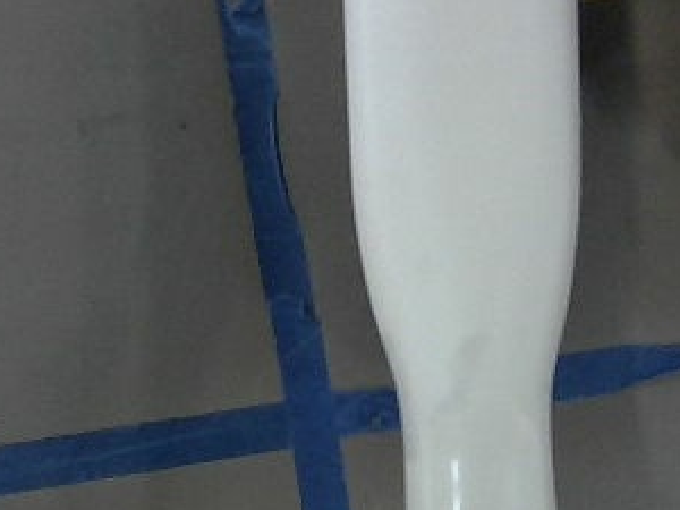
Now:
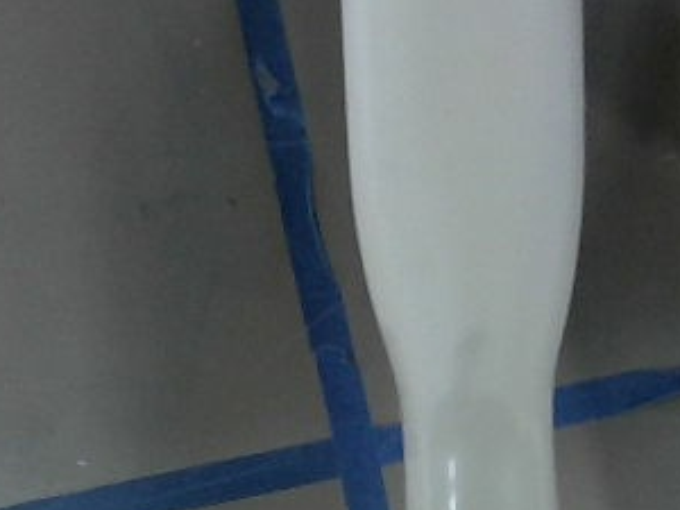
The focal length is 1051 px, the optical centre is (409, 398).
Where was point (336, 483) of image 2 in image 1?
[287, 455]
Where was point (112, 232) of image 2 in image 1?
[43, 151]
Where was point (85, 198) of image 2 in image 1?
[13, 111]
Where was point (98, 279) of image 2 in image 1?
[23, 205]
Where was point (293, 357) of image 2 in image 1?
[245, 306]
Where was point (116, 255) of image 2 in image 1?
[46, 178]
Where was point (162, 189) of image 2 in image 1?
[104, 107]
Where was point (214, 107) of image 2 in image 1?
[170, 20]
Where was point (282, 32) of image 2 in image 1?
out of view
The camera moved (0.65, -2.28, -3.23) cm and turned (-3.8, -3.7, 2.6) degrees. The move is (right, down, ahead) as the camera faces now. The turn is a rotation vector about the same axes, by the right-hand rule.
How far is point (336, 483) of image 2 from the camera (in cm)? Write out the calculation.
Same point in image 1: (287, 455)
Lens distortion: small
With the camera's turn undone = (287, 455) rotated by (3.8, 3.7, -2.6) degrees = (357, 389)
Disparity in y = 389 - 483 = -94 px
Pixels from centre = 389 - 398 = -9 px
Depth = (focal length × move down - pixels from centre × move ahead) / disparity = (1051 × (-2.28) - (-9) × (-3.23)) / (-94) = (-2396.28 - 29.07) / (-94) = -2425.35 / (-94) = 25.8 cm
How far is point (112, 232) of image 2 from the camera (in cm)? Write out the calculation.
Same point in image 1: (43, 151)
Lens distortion: small
With the camera's turn undone = (43, 151) rotated by (3.8, 3.7, -2.6) degrees = (100, 98)
Disparity in y = 98 - 232 = -134 px
Pixels from centre = 98 - 398 = -300 px
Depth = (focal length × move down - pixels from centre × move ahead) / disparity = (1051 × (-2.28) - (-300) × (-3.23)) / (-134) = (-2396.28 - 969) / (-134) = -3365.28 / (-134) = 25.1 cm
